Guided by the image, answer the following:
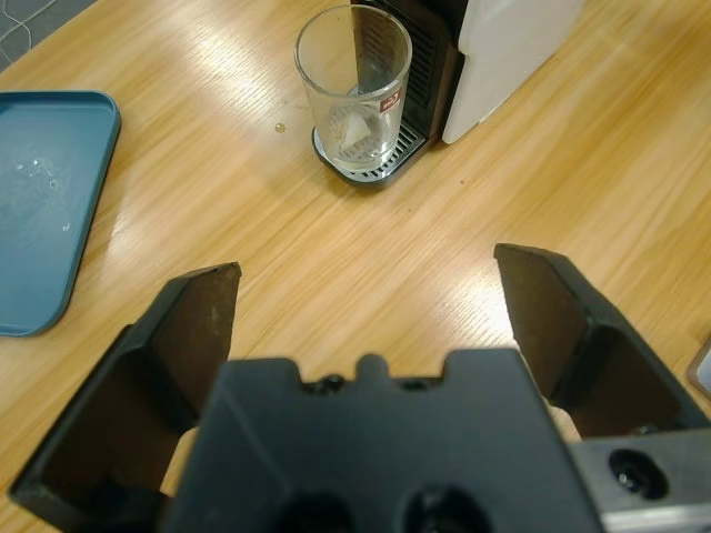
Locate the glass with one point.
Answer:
(356, 83)

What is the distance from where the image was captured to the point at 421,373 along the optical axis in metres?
0.265

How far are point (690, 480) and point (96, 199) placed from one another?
1.301 feet

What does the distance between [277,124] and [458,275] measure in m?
0.223

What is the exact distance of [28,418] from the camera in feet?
0.846

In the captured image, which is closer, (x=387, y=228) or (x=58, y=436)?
(x=58, y=436)

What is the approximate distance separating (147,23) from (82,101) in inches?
4.45

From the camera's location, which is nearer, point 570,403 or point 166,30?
point 570,403

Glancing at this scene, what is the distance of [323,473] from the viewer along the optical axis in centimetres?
4.4

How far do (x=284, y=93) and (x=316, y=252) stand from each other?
0.554ft

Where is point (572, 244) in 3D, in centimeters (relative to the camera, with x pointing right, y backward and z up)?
(18.3, -28.7, 3.8)

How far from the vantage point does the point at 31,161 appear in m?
0.309

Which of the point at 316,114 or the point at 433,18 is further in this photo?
the point at 316,114

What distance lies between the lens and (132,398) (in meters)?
0.072

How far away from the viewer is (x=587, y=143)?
0.310 m

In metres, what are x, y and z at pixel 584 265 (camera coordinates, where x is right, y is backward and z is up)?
(0.191, -0.283, 0.019)

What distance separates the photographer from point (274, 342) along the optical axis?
0.890 feet

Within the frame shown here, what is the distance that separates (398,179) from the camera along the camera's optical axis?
30.4 centimetres

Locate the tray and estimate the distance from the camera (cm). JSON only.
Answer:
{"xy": [44, 200], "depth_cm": 29.9}
